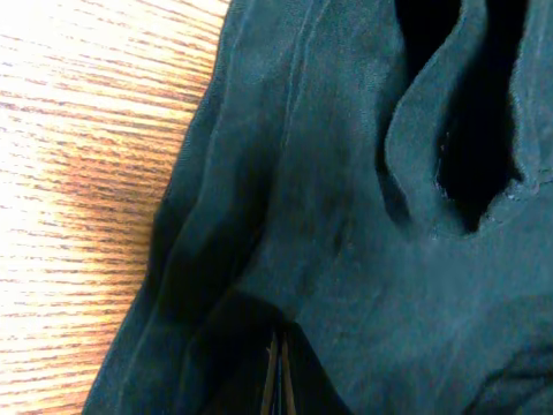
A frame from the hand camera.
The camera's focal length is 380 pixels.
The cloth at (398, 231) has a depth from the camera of 127 mm.
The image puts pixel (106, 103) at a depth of 78 mm.
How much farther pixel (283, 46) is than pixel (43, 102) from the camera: 22 mm.
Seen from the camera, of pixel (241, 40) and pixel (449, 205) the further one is pixel (449, 205).
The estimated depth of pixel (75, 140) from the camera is 76 mm.
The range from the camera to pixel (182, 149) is 86 mm.
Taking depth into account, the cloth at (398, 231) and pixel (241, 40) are 78 mm apart.
